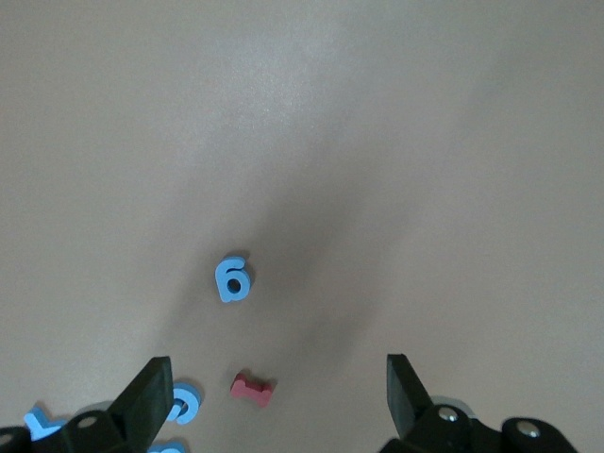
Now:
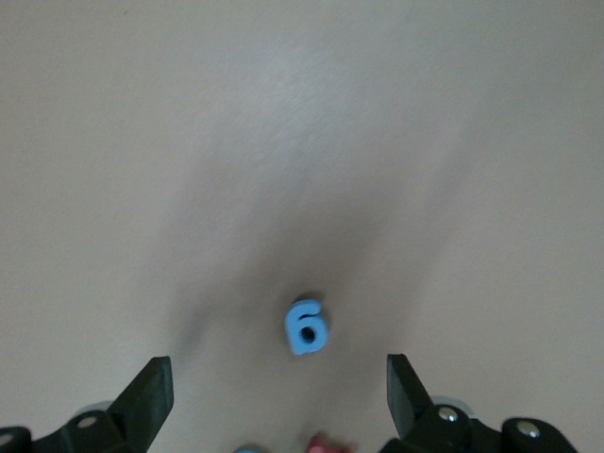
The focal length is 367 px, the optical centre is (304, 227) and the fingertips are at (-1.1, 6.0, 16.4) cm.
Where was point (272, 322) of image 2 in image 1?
[204, 274]
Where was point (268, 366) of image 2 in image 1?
[200, 311]
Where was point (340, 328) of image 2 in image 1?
[262, 282]
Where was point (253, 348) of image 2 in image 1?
[187, 295]
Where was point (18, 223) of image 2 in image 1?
out of view
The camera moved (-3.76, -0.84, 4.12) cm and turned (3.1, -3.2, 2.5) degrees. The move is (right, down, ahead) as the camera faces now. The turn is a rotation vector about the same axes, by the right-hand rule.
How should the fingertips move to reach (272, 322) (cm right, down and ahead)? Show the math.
In image 1: (204, 274)
Lens distortion: small
With the camera's turn undone = (204, 274) rotated by (-3.1, 3.2, -2.5) degrees = (227, 297)
Parallax in x = 227 - 272 = -45 px
Pixels from centre = 227 - 304 = -77 px
Depth = (focal length * move right - pixels from centre * move ahead) / parallax = (367 * (-3.76) - (-77) * 4.12) / (-45) = (-1379.92 - (-317.24)) / (-45) = -1062.68 / (-45) = 23.6 cm
Right of the camera = (x - centre x) * depth / focal length = (272 - 304) * 23.6 / 367 = -2.1 cm
Down from the camera = (y - centre y) * depth / focal length = (322 - 227) * 23.6 / 367 = 6.1 cm
Offset = (right, down, depth) - fingertips = (-2.1, 6.1, 23.6) - (-1.1, 6.0, 16.4) = (-1.0, 0.1, 7.2) cm
Between the fingers? no
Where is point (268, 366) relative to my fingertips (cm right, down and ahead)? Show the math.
In image 1: (200, 311)
Lens distortion: small
With the camera's turn undone = (200, 311) rotated by (-3.1, 3.2, -2.5) degrees = (225, 335)
Parallax in x = 225 - 268 = -43 px
Pixels from centre = 225 - 304 = -79 px
Depth = (focal length * move right - pixels from centre * move ahead) / parallax = (367 * (-3.76) - (-79) * 4.12) / (-43) = (-1379.92 - (-325.48)) / (-43) = -1054.44 / (-43) = 24.5 cm
Right of the camera = (x - centre x) * depth / focal length = (268 - 304) * 24.5 / 367 = -2.4 cm
Down from the camera = (y - centre y) * depth / focal length = (366 - 227) * 24.5 / 367 = 9.3 cm
Offset = (right, down, depth) - fingertips = (-2.4, 9.3, 24.5) - (-1.1, 6.0, 16.4) = (-1.3, 3.3, 8.1) cm
Between the fingers? no
